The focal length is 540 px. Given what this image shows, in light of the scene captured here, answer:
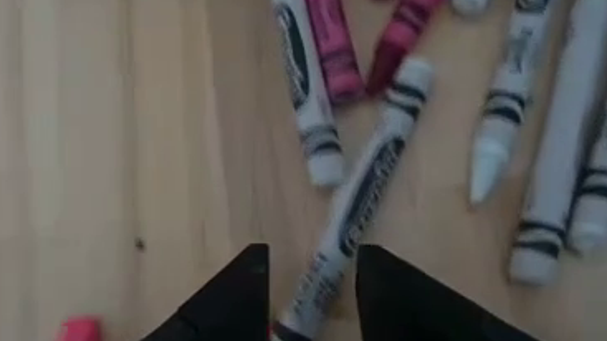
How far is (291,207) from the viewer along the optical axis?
12.8 centimetres

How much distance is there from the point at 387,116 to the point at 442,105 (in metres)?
0.014

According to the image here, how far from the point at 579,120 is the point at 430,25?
1.61 inches

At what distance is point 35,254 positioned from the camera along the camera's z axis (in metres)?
0.135

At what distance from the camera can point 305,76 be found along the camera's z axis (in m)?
0.129

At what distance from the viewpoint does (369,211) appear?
121 millimetres

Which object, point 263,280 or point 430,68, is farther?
point 430,68

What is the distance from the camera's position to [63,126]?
14.4cm

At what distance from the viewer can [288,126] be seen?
0.134 m

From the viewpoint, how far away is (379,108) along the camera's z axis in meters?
0.131

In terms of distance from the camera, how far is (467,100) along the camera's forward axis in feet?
0.421

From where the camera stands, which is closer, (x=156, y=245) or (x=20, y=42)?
(x=156, y=245)

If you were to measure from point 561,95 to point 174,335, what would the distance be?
98mm

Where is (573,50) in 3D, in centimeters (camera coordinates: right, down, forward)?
(5.9, -2.6, 12.2)

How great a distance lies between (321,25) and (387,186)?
0.042 meters

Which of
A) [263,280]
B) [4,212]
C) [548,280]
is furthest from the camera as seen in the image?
[4,212]

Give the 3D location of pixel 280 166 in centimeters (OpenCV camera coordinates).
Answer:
(-0.6, -0.1, 13.1)

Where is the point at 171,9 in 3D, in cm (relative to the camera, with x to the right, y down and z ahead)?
(-3.7, -4.5, 14.8)

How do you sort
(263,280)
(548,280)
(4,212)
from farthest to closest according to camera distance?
(4,212) → (548,280) → (263,280)

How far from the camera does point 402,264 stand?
9.7 cm

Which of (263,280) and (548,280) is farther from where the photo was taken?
(548,280)

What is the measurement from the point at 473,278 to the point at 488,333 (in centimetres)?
5.0

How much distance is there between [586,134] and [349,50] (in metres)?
0.055
